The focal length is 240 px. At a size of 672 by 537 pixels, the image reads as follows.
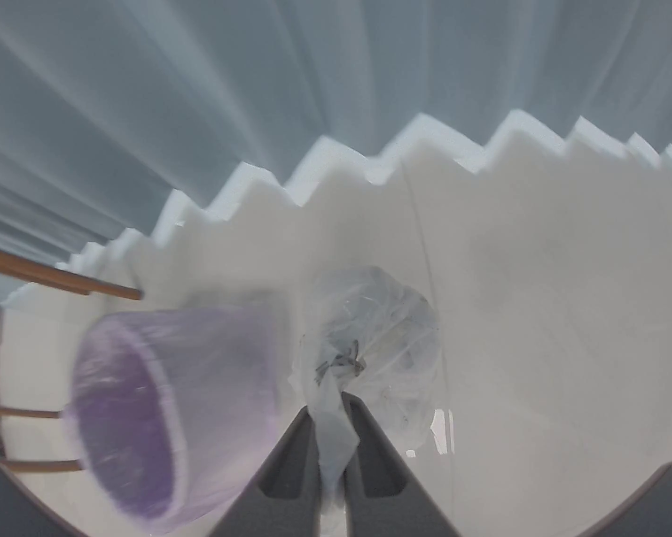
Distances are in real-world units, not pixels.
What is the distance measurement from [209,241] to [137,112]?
292 mm

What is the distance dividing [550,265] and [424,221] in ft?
0.78

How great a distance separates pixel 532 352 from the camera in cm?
30.5

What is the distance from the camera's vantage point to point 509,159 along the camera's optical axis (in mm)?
404

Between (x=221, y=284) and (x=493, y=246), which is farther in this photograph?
(x=221, y=284)

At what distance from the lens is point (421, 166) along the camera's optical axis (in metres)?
0.44

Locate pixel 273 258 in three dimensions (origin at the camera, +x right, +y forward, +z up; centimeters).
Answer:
(-11.8, 45.2, 2.0)

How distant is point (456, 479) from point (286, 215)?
0.55 meters

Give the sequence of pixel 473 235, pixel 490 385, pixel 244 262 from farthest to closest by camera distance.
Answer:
pixel 244 262 > pixel 473 235 > pixel 490 385

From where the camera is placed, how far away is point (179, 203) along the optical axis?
21.87 inches

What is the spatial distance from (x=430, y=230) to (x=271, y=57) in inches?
14.66

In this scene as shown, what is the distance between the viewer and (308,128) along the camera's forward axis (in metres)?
0.43

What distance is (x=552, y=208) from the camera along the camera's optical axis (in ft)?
1.17

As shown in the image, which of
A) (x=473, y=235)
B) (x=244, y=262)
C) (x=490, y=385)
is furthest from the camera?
(x=244, y=262)

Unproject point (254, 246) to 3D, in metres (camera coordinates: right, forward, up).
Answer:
(-0.162, 0.470, 0.044)

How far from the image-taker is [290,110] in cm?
37.3

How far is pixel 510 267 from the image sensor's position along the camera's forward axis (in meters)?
0.35

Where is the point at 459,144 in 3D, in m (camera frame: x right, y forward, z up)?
(0.251, 0.434, 0.254)

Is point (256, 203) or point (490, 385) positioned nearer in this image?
point (490, 385)

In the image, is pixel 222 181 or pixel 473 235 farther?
pixel 222 181

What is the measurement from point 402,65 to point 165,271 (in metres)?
0.62

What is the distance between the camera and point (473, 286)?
1.181 feet

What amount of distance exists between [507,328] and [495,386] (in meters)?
0.09
